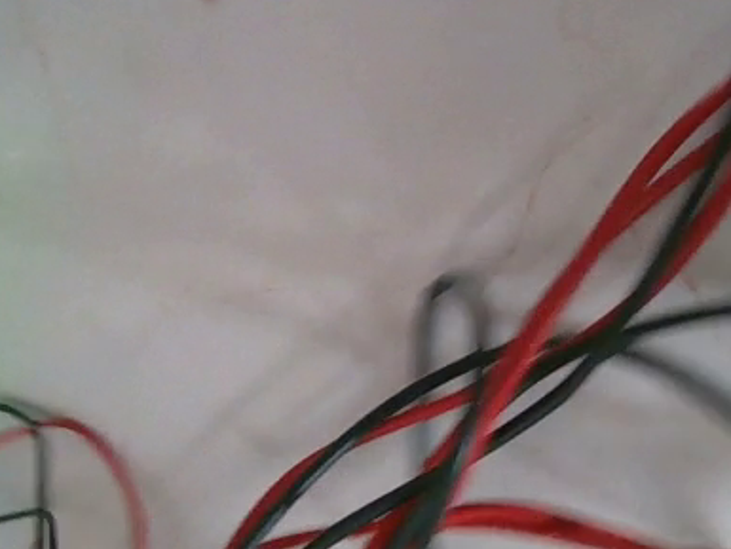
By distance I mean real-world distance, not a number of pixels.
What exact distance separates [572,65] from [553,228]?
0.030 meters

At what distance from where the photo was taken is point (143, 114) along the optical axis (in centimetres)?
20.7

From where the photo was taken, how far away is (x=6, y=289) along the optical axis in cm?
27.7

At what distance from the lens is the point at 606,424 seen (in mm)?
146

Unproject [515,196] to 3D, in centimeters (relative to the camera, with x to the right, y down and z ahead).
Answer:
(3.0, -1.5, 14.6)

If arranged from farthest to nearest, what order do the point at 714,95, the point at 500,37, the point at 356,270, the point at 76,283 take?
the point at 76,283, the point at 356,270, the point at 500,37, the point at 714,95

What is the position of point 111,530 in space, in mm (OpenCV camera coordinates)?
(-95, 96, 282)

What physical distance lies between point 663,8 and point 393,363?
0.311 ft

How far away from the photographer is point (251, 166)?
0.615 feet

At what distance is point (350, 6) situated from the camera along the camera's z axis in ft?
0.520

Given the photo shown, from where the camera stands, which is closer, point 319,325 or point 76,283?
point 319,325

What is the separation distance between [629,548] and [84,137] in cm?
18.2

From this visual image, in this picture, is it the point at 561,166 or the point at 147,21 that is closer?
the point at 561,166

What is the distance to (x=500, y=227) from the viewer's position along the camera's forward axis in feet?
0.492

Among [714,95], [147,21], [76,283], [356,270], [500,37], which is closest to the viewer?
[714,95]

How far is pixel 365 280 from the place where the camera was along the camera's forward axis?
0.574 feet

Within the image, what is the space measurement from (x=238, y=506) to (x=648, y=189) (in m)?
0.159

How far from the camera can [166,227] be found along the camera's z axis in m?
0.214

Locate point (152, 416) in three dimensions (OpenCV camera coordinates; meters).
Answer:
(-0.068, 0.046, 0.244)

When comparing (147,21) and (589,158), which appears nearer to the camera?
(589,158)

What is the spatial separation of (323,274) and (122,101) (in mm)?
77

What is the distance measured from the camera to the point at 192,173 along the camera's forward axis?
20.1 centimetres

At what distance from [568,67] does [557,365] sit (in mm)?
57
